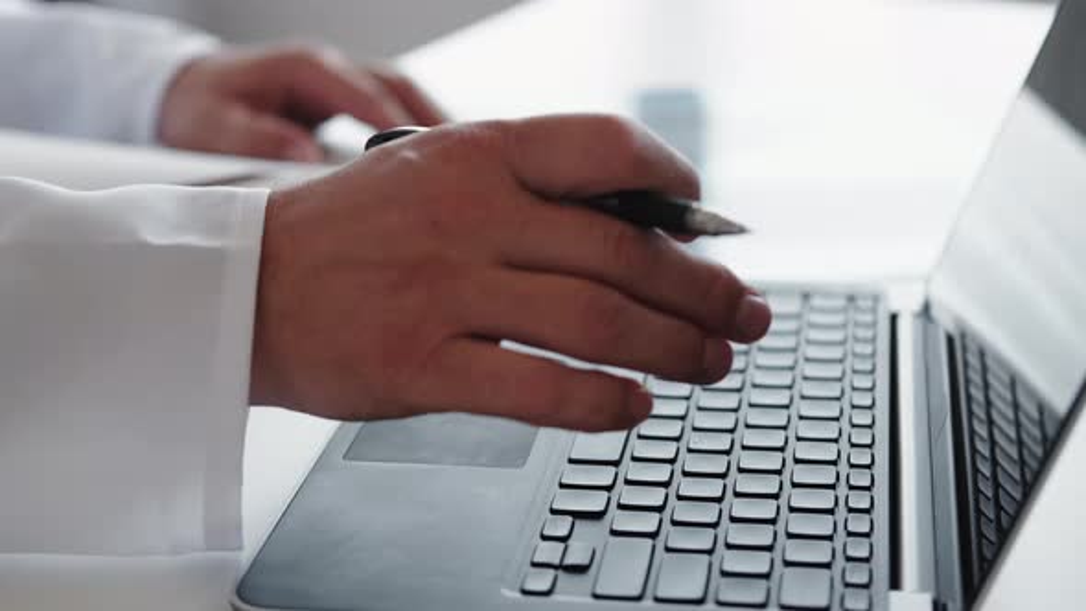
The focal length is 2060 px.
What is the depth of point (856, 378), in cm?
88.4
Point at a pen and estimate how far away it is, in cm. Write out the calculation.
Position in the image: (628, 205)
Endpoints: (374, 135), (746, 230)
Apparent size = √((746 - 374)² + (230 - 135)²) = 384 px
Actual size ≈ 13.0 cm
Distance from the camera = focal length × actual size / apparent size = 2060 × 13.0 / 384 = 69.7 cm
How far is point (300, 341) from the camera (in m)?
0.711
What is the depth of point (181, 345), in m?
0.732
